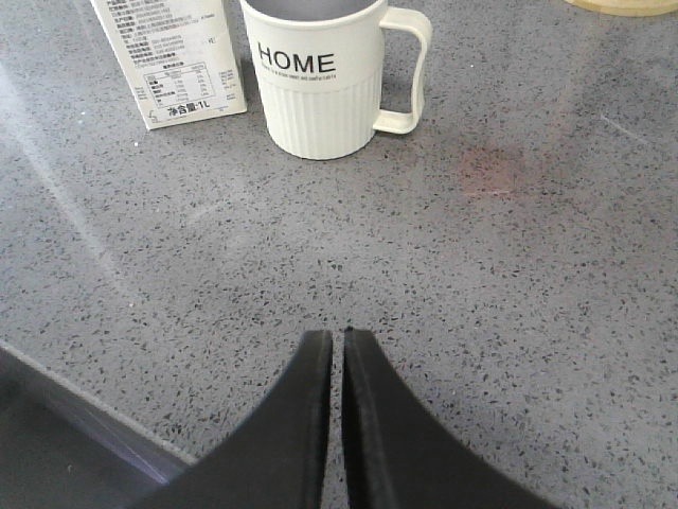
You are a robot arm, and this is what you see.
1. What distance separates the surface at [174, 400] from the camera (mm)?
245 mm
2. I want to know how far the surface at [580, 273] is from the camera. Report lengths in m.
0.280 m
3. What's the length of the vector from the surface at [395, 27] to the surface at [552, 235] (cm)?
14.5 cm
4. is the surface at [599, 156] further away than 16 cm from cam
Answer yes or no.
yes
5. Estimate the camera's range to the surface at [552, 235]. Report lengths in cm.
29.7 cm
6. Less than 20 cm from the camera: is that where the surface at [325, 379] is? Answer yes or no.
yes
